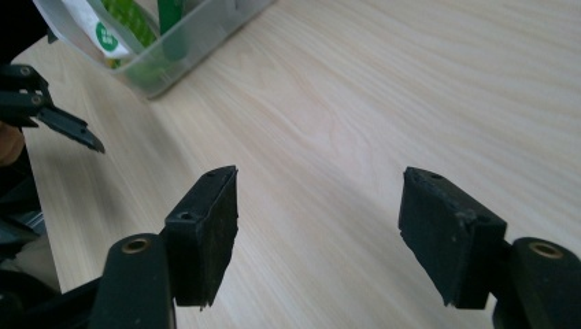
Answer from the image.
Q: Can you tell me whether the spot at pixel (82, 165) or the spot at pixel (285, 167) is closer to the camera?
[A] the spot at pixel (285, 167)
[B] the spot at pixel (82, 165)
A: [A]
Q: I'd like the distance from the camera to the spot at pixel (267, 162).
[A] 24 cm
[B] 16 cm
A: [A]
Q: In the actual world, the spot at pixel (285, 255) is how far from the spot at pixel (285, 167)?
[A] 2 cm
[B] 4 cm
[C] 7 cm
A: [C]
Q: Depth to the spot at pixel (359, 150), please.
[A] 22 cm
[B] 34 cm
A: [A]
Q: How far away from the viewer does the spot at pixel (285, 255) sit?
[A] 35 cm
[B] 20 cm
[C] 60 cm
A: [B]
